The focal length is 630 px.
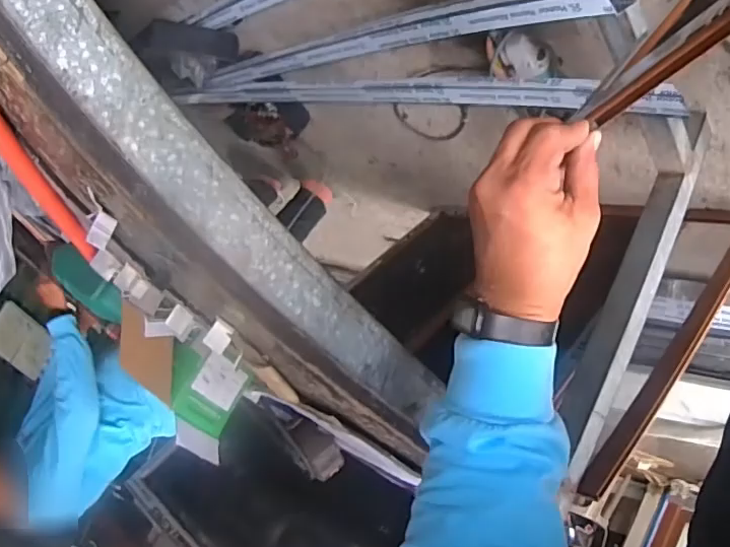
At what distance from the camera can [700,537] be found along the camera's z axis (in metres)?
0.48

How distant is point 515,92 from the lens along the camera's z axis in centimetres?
96.0

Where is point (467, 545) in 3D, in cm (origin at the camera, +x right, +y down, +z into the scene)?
(5.6, 17.7, 37.6)

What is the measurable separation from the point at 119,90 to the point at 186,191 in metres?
0.08

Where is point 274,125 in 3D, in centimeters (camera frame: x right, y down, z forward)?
(-28.0, -41.9, 179.1)

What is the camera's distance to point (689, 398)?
1.66 m

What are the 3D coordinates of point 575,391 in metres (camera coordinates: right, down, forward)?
(0.277, 0.163, 0.800)

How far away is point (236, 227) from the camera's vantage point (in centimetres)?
41.8

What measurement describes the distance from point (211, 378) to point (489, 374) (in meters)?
0.41

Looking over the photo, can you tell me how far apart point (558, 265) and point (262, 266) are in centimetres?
20.2

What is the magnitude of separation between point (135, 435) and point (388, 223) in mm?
1127

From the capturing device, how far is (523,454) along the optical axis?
390 millimetres

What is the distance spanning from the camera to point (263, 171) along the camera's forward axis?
226.1 cm

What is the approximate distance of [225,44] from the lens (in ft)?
5.39

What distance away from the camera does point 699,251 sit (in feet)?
4.21

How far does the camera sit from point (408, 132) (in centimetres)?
155.1

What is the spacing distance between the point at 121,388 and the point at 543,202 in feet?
5.04
